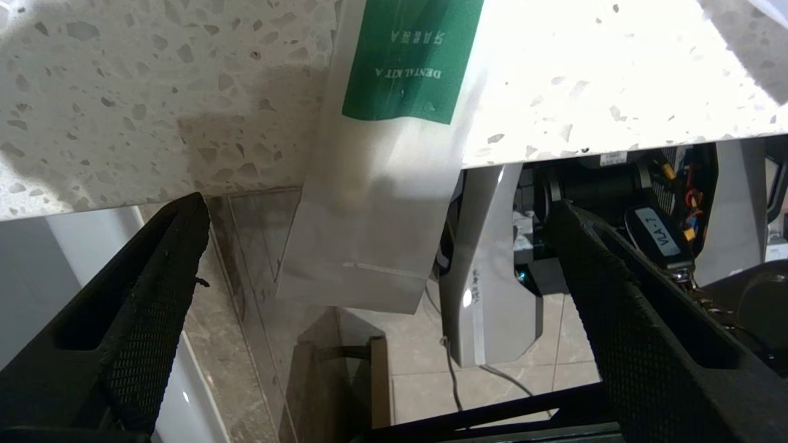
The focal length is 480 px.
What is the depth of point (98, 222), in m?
0.40
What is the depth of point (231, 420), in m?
0.57
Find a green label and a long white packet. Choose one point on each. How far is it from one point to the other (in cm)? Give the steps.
Green label: at (421, 18), depth ≈ 9.7 cm
Long white packet: at (411, 56), depth ≈ 10.0 cm
Gap in the image plane ≈ 0.7 cm
Depth gap = 10.0 - 9.7 = 0.3 cm
Straight-line distance = sqrt(gap in the image plane^2 + depth gap^2) = sqrt(0.7^2 + 0.3^2) = 0.8 cm
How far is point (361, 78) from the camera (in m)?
0.10
